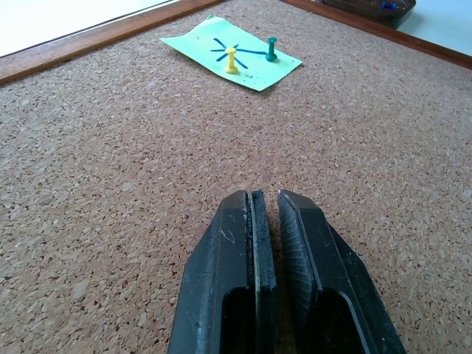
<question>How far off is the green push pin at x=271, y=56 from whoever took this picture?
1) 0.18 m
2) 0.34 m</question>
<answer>1</answer>
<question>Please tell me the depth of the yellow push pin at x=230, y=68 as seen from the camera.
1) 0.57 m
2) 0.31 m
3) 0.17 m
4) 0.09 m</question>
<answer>3</answer>
